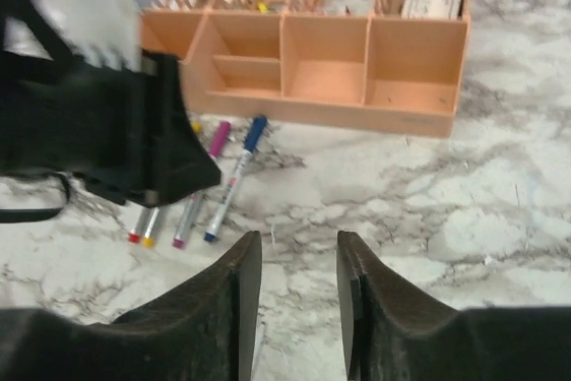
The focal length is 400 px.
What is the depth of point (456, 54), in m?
0.359
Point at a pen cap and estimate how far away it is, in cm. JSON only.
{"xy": [260, 121], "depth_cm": 42.0}
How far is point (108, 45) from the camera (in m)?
0.231
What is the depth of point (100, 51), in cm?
23.4
